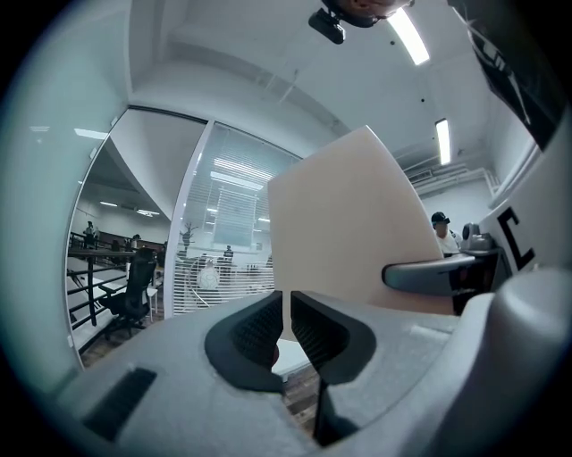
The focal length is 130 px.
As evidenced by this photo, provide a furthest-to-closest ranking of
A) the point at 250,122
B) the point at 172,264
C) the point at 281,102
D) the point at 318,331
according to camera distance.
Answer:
the point at 281,102 → the point at 250,122 → the point at 172,264 → the point at 318,331

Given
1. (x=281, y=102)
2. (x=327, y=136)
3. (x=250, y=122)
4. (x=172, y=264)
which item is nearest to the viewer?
(x=172, y=264)

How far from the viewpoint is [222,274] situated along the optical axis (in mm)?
892

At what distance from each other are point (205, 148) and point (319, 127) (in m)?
1.941

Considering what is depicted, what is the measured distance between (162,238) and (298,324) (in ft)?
3.647

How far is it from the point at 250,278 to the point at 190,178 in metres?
0.893

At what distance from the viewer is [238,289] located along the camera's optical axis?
92.6cm

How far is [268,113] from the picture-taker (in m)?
1.394

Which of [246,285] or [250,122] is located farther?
[250,122]

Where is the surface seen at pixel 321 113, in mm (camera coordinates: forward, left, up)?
(1915, -603, 1964)

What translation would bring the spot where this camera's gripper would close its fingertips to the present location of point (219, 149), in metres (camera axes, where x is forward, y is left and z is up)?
(0.902, 0.593, 0.722)

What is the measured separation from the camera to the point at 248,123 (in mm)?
1200

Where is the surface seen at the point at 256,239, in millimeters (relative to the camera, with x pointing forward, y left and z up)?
(1084, 251, -112)

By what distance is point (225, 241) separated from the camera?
0.950m

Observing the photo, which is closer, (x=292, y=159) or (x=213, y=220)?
(x=213, y=220)

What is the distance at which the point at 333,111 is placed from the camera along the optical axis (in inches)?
67.35

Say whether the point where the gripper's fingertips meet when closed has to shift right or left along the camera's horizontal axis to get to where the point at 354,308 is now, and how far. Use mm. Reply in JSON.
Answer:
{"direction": "right", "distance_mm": 32}

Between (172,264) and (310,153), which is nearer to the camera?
(172,264)

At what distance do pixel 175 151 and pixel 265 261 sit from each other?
4.012ft

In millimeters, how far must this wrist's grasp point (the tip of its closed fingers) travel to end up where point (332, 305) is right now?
40

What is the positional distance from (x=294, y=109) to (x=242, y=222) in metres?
1.978

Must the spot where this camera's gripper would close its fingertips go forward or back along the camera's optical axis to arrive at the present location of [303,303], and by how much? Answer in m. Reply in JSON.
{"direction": "back", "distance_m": 0.023}

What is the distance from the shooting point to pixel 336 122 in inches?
80.32

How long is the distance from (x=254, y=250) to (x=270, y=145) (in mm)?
1099

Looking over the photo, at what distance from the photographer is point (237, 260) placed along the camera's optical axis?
0.973 meters

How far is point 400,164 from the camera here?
8.729ft

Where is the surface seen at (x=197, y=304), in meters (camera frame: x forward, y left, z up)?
(0.747, 0.605, -0.540)
